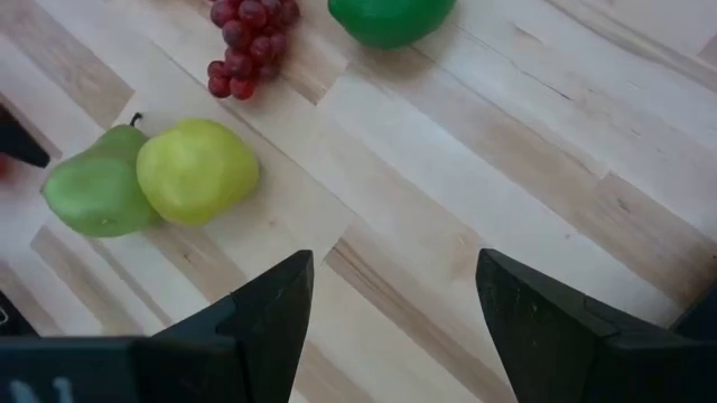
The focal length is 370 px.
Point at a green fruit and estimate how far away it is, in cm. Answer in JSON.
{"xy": [93, 195], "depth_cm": 25.4}
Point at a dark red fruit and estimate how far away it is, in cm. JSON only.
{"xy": [217, 16], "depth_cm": 25.4}
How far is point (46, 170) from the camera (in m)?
0.344
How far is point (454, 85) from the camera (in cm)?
26.4
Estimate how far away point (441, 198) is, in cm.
26.3
